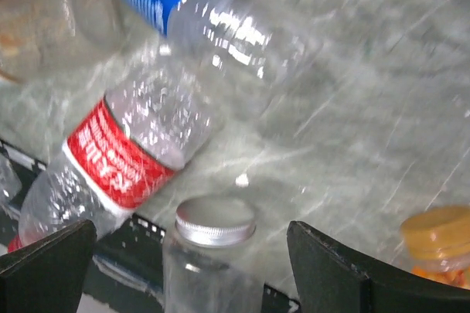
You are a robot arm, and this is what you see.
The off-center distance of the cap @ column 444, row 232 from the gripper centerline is 13.8 centimetres right.
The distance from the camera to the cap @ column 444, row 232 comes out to 18.3 centimetres.
